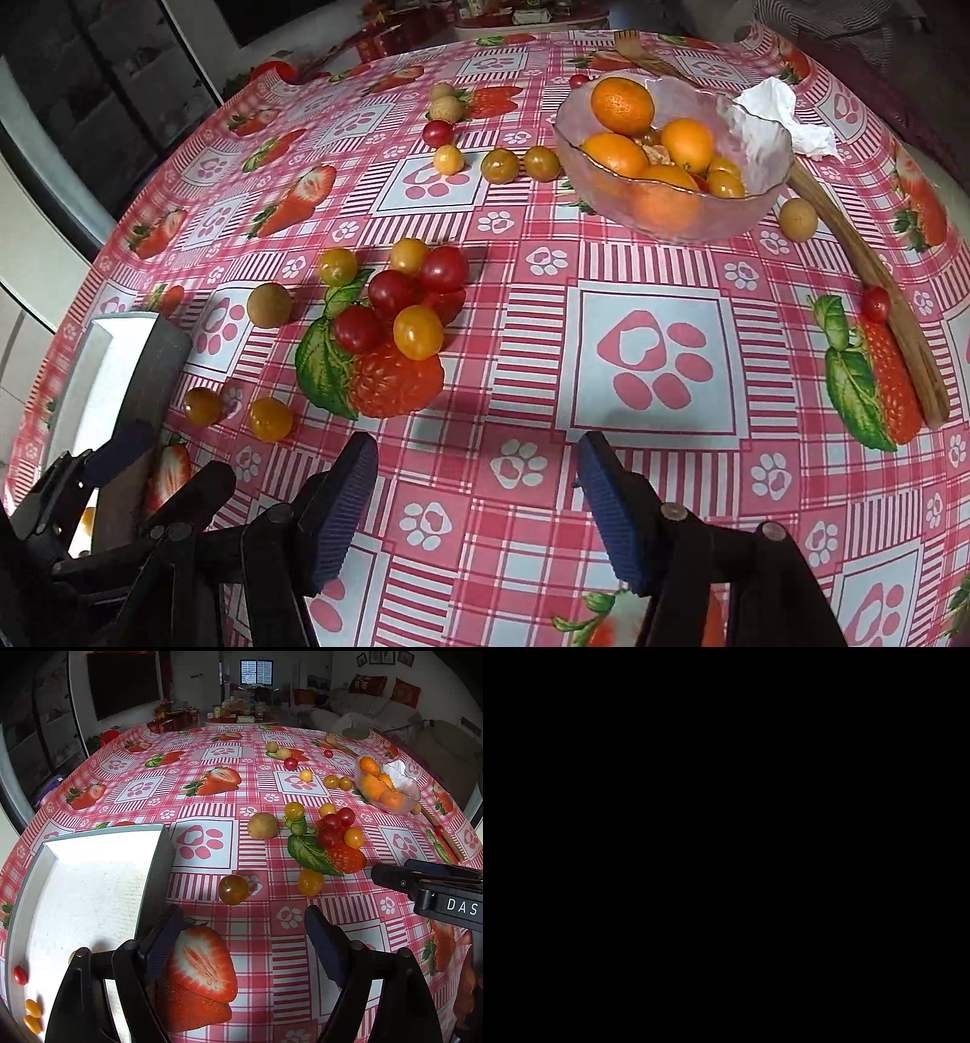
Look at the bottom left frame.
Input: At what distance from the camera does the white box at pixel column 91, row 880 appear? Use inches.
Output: about 5.6 inches
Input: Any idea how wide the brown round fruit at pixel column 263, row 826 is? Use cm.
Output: about 2.8 centimeters
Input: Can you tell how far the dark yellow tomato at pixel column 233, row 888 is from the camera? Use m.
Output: about 0.126 meters
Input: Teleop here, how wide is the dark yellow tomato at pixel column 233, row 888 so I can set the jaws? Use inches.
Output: about 0.9 inches
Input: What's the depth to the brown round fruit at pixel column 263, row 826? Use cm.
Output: about 16.1 centimeters
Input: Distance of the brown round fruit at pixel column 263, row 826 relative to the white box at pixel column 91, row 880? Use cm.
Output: about 18.0 centimeters
